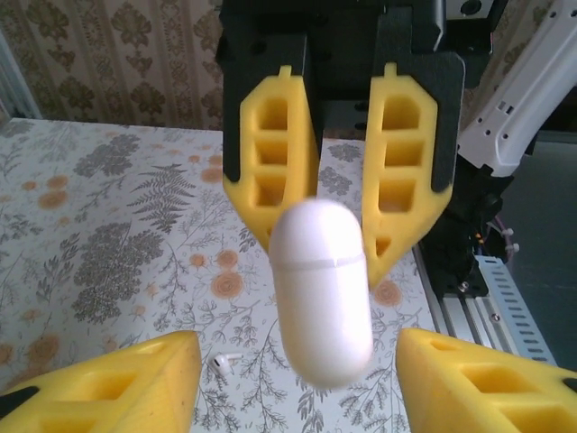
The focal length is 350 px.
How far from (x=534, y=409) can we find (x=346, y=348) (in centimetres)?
3.3

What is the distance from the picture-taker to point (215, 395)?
1.148ft

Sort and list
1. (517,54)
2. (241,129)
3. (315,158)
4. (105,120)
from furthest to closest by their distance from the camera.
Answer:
(105,120)
(517,54)
(315,158)
(241,129)

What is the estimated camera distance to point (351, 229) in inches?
3.00

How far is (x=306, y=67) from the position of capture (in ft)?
0.369

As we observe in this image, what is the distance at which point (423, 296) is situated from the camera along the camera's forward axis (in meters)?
0.451

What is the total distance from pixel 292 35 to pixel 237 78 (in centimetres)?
2.2

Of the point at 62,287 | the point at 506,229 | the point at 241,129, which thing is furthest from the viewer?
the point at 506,229

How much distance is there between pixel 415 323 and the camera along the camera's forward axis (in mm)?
423

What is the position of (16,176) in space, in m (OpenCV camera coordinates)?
(-0.434, -0.064, 0.548)

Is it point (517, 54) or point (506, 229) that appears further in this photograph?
point (517, 54)

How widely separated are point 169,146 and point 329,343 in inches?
24.60

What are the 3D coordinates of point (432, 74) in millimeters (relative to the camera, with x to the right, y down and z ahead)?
(40, -40, 99)

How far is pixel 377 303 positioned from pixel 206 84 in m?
0.514

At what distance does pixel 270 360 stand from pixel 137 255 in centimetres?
22.4

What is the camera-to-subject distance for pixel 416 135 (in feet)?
0.328

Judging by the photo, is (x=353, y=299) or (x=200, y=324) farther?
(x=200, y=324)

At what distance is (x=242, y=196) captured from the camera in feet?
0.366

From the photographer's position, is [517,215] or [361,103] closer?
[361,103]

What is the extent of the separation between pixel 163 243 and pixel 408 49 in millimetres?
441

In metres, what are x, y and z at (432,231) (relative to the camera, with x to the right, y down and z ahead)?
(0.196, 0.020, 0.488)

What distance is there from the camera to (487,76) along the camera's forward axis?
2.033ft

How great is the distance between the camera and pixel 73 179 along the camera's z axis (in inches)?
21.79
